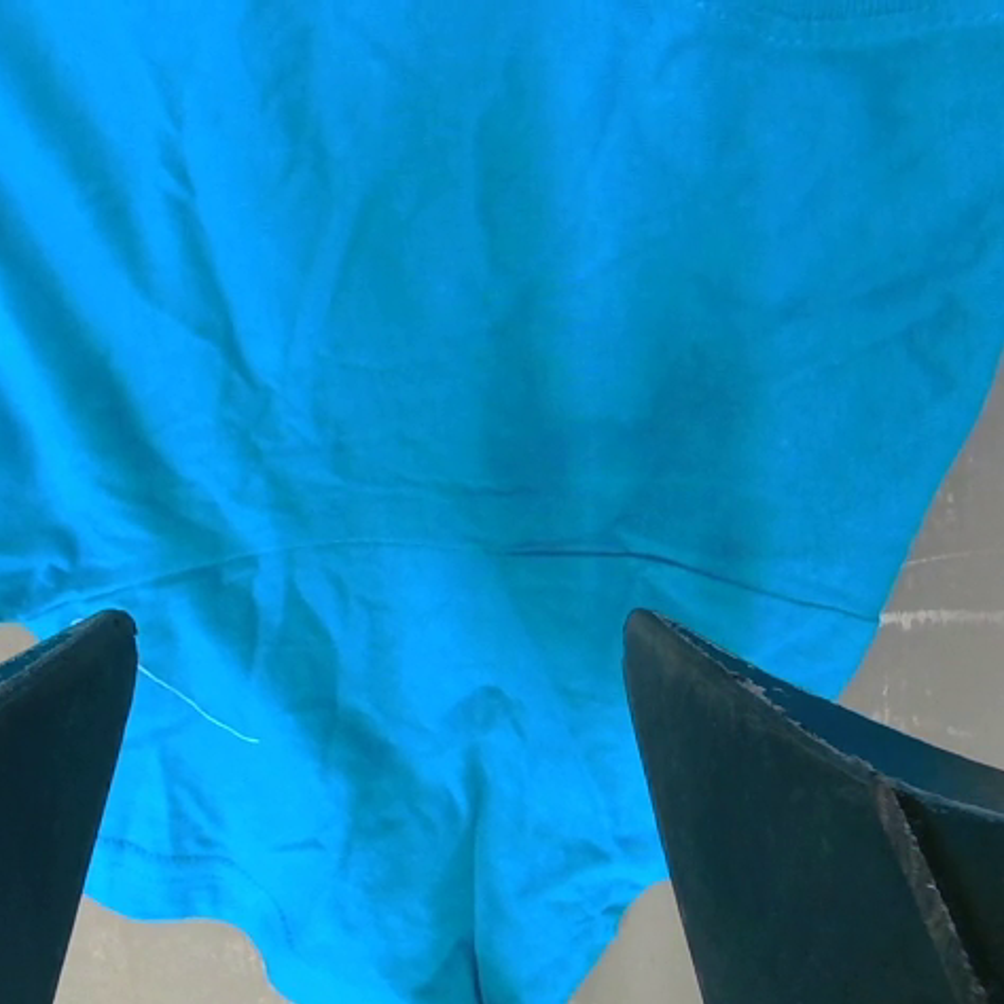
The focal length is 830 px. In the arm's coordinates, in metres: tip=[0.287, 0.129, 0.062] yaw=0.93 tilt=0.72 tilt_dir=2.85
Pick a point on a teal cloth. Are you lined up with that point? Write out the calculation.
Teal cloth: at (382, 344)
Spot straight below the gripper: (437, 563)
Offset right in the image ≈ -0.013 m
Offset up in the image ≈ 0.050 m
Image right, in the arm's axes = (cos(yaw), sin(yaw)) = (cos(0.93), sin(0.93)) = (0.598, 0.802)
Image up, in the arm's axes = (-sin(yaw), cos(yaw)) = (-0.802, 0.598)
Move = offset right × image right + offset up × image up = -0.013 × (0.598, 0.802) + 0.050 × (-0.802, 0.598) = (-0.048, 0.019) m
New position = tip + move = (0.287, 0.129) + (-0.048, 0.019) = (0.239, 0.148) m
Distance to move = √((-0.048)² + 0.019²) = 0.052 m
Lined up (within 0.02 m)? 0.052 ≥ 0.02, so no
